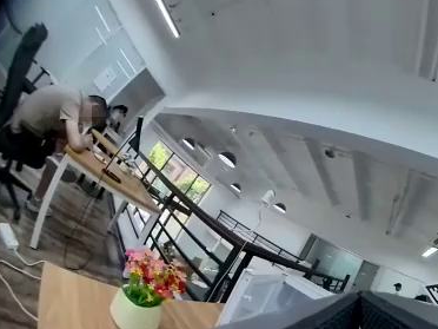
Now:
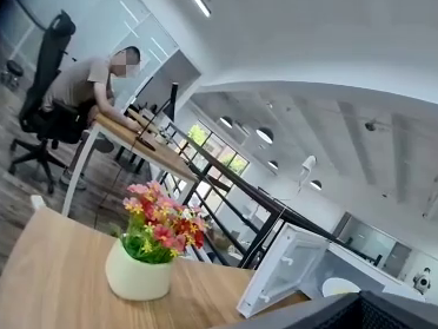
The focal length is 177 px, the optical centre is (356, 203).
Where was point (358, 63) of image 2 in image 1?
[316, 97]
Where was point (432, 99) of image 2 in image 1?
[380, 136]
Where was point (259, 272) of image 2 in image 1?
[227, 306]
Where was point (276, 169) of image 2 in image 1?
[238, 192]
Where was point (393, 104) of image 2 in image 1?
[346, 140]
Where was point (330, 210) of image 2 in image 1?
[295, 232]
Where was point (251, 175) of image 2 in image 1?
[213, 197]
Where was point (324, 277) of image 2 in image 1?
[285, 304]
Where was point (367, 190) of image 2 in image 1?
[332, 211]
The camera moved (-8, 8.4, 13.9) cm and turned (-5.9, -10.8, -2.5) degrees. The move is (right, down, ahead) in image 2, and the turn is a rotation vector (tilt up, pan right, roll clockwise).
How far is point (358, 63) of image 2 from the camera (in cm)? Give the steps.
Same point in image 1: (316, 97)
Lens distortion: too large to triangulate
Depth: about 155.3 cm
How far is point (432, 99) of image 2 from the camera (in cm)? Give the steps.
Same point in image 1: (380, 136)
Lens distortion: too large to triangulate
Depth: about 112.5 cm
